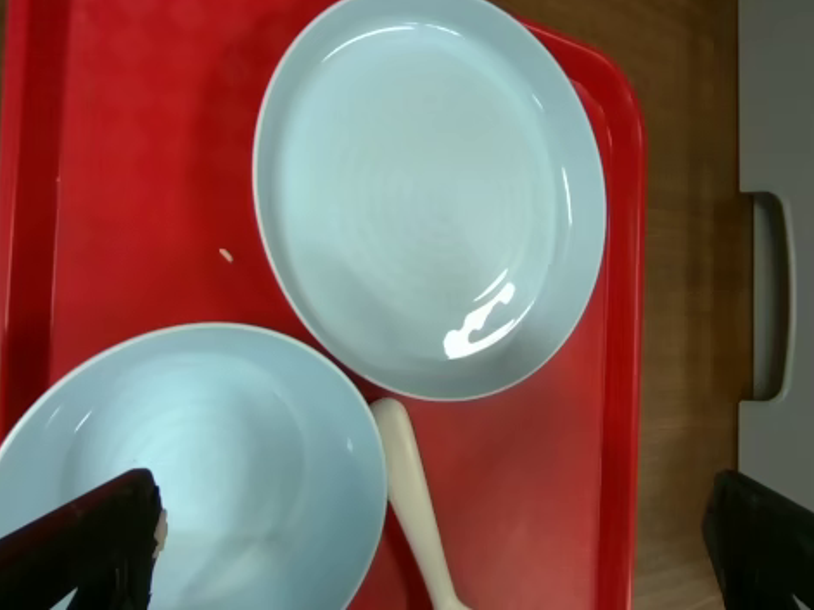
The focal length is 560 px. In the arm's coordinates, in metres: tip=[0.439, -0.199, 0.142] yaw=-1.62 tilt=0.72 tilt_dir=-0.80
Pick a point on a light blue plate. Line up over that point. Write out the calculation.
Light blue plate: pixel (213, 403)
Going straight down, the gripper lands at: (243, 398)
Offset right in the image ≈ -0.011 m
Offset up in the image ≈ -0.002 m
Image right, in the arm's axes = (cos(yaw), sin(yaw)) = (cos(-1.62), sin(-1.62)) = (-0.049, -0.999)
Image up, in the arm's axes = (-sin(yaw), cos(yaw)) = (0.999, -0.049)
Move = offset right · image right + offset up · image up = -0.011 · (-0.049, -0.999) + (-0.002) · (0.999, -0.049) = (-0.001, 0.011) m
Target = tip + move = (0.439, -0.199) + (-0.001, 0.011) = (0.438, -0.188) m
Distance to move = √((-0.001)² + 0.011²) = 0.011 m
Lined up before the move (within 0.02 m)? 0.011 < 0.02, so yes
